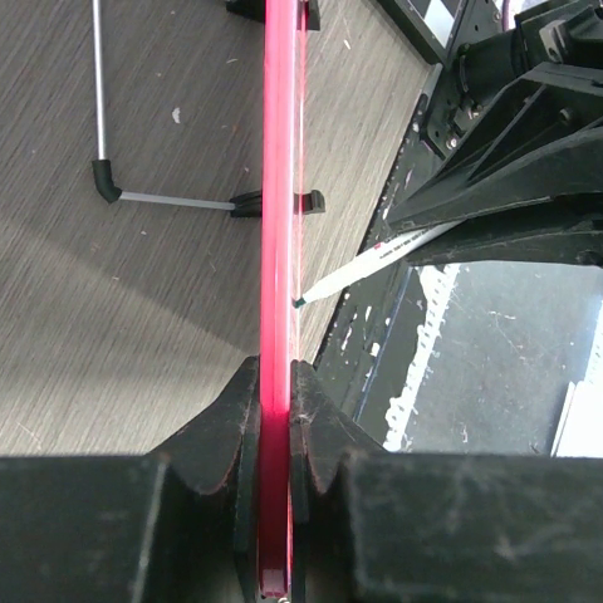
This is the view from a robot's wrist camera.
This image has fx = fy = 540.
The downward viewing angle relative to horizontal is 50°.
